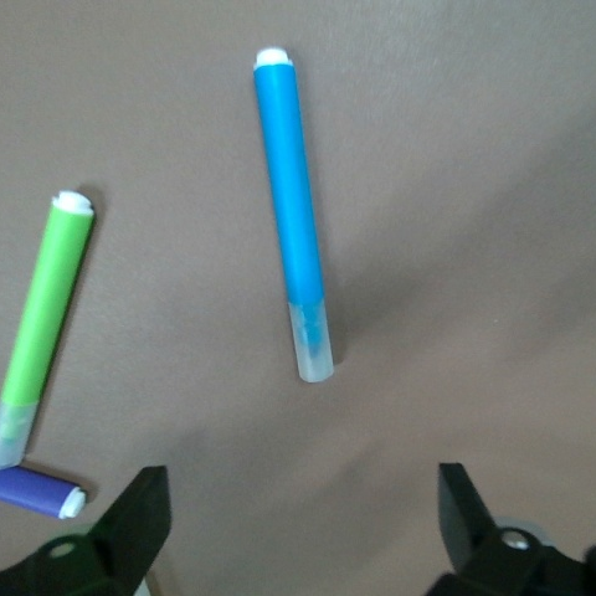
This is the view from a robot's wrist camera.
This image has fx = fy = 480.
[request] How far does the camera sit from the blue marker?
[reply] About 17.6 cm from the camera.
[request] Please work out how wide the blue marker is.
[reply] Approximately 1.4 cm.
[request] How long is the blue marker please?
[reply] It measures roughly 13.4 cm.
